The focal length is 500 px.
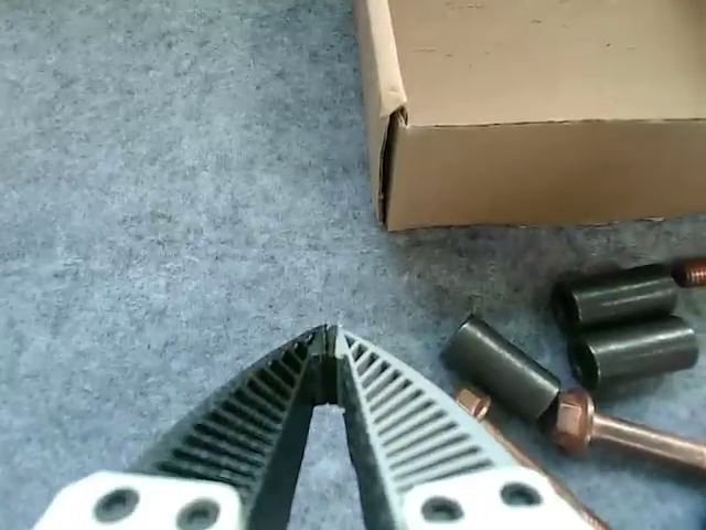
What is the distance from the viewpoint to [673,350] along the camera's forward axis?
0.494ft

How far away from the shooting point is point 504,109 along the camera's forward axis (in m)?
0.198

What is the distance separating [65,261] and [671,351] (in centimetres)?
20.5

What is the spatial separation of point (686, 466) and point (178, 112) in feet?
0.717

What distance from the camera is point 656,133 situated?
0.435 ft

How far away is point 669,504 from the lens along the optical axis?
148 mm

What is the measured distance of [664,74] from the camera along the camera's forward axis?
204mm

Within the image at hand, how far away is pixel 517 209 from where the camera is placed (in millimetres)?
171

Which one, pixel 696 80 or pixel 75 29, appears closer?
pixel 696 80

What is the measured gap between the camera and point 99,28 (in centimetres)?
22.5

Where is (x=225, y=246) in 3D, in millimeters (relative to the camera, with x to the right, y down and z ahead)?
(-47, -6, 183)

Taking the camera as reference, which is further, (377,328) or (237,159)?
(237,159)

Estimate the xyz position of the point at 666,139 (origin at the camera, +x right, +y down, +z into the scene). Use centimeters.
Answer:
(8.5, -3.4, 13.6)

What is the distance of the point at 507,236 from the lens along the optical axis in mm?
182

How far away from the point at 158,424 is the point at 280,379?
0.076 m

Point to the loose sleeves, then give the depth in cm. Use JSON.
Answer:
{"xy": [618, 296], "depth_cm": 15.7}

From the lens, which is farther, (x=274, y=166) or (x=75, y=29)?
(x=75, y=29)

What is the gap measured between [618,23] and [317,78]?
133 millimetres
